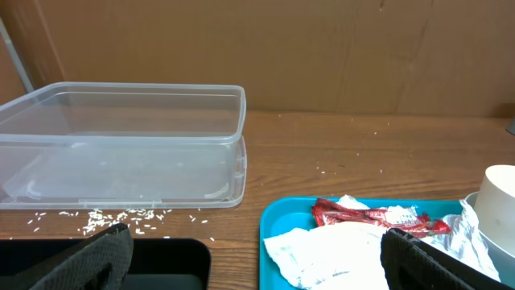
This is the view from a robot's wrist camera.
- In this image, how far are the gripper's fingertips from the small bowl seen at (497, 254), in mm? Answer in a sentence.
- The small bowl seen at (497, 254) is located 274 mm from the end effector's fingertips.
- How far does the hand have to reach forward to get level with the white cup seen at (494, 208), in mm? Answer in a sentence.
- Looking down the gripper's axis, the fingertips are behind the white cup seen at (494, 208) by 127 mm.
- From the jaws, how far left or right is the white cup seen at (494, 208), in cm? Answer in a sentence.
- The side-to-side move that centers the gripper on the white cup seen at (494, 208) is 22.7 cm right.
